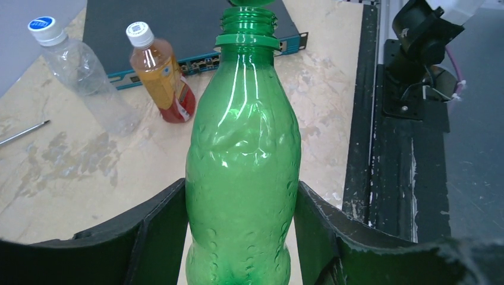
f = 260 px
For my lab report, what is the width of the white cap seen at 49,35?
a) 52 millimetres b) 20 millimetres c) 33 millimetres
c)

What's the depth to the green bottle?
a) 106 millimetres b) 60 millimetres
a)

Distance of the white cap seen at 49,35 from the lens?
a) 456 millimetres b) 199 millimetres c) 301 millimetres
c)

